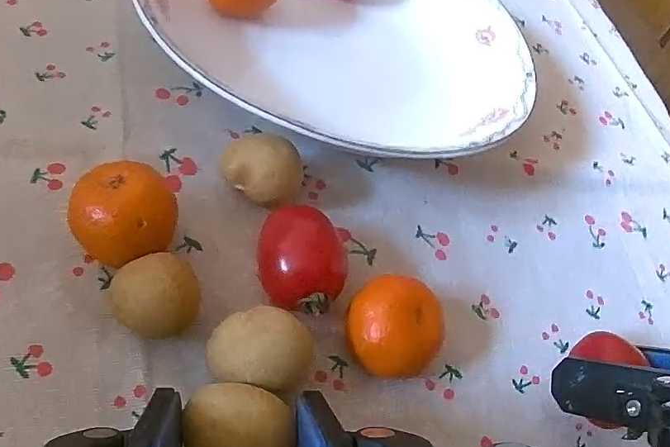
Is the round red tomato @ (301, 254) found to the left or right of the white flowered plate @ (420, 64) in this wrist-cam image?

left

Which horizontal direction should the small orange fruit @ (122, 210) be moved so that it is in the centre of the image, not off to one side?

right

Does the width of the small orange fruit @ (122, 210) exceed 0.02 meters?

yes

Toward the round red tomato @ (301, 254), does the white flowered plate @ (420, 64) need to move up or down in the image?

down

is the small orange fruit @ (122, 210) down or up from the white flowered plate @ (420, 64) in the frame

down

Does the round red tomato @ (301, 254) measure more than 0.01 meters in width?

yes

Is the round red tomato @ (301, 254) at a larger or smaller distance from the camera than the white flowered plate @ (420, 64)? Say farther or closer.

closer

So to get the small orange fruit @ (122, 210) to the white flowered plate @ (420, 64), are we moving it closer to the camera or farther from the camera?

farther

